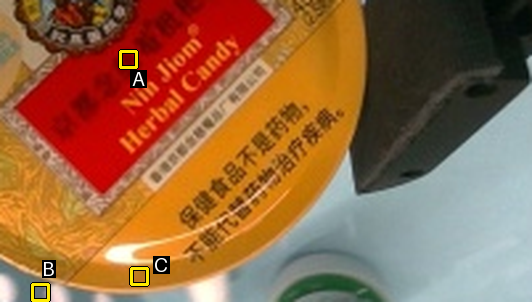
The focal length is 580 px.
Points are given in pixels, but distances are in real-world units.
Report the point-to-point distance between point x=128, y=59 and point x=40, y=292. 110 millimeters
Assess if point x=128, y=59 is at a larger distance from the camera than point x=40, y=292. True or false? False
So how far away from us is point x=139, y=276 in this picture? 77 millimeters
